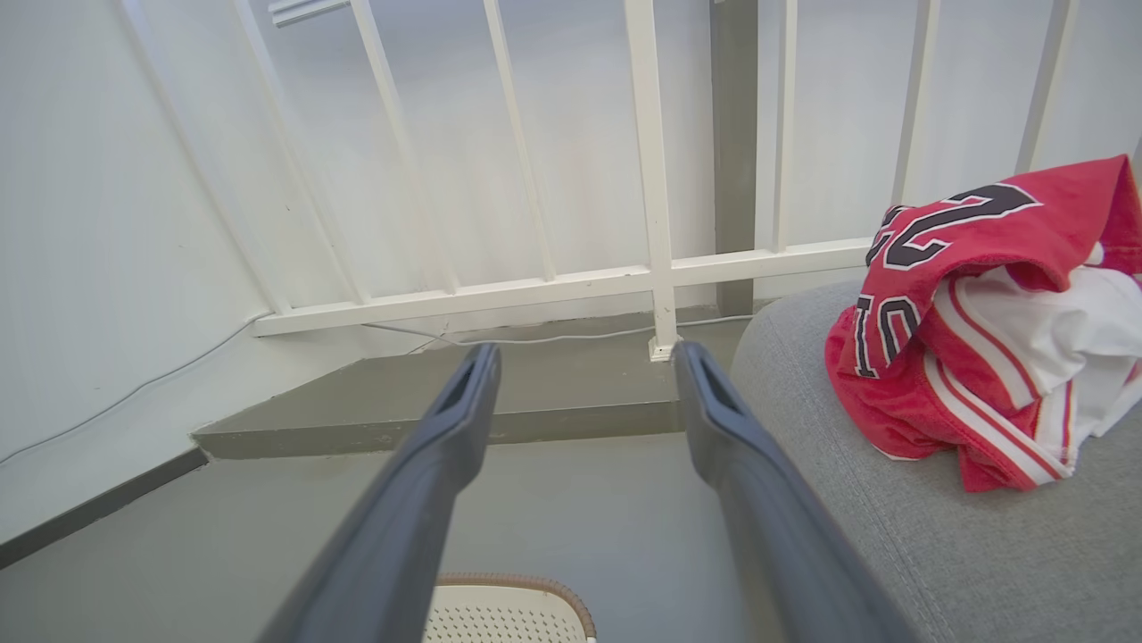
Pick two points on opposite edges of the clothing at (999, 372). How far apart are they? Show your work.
True span ≈ 16.0 cm
Edges: (966, 191), (1021, 488)
Span in the image = sqrt((1021 - 966)^2 + (488 - 191)^2) = 302 px
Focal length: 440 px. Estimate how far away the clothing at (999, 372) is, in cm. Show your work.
Depth = focal length * true span / span in the image = 440 * 16.0 / 302 = 23.3 cm
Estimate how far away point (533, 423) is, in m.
0.800
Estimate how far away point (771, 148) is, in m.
0.853
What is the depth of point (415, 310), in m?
0.869
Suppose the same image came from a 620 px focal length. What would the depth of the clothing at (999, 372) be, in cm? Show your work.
Depth = focal length * true span / span in the image = 620 * 16.0 / 302 = 32.8 cm
